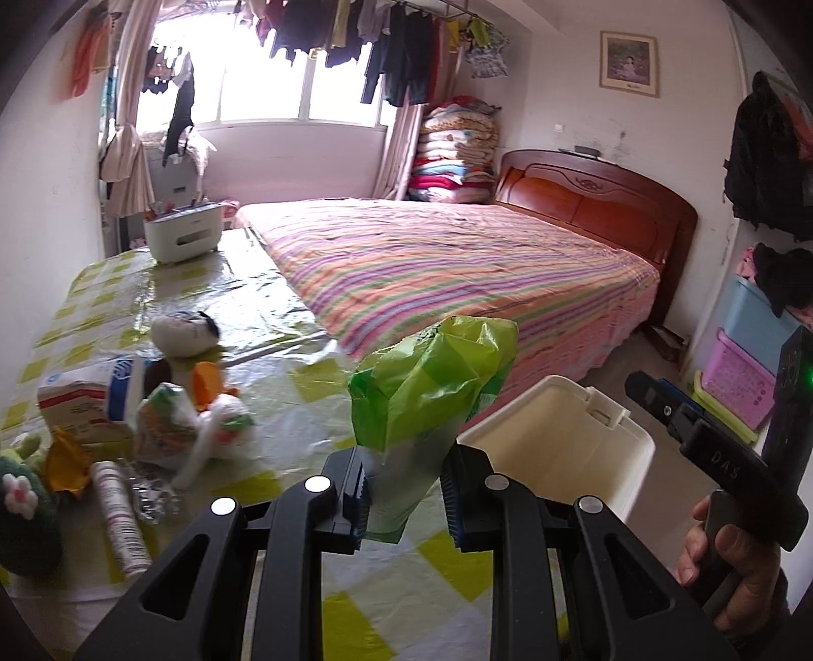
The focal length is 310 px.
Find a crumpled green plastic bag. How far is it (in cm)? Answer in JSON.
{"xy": [431, 385], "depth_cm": 8.1}
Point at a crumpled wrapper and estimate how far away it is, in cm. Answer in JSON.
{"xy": [166, 427], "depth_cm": 17.4}
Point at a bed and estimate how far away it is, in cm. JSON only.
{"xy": [457, 270], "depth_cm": 64.0}
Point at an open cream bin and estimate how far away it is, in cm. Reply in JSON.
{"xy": [569, 436], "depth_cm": 35.5}
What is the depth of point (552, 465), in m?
0.375
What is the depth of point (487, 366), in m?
0.086
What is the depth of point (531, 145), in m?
2.084
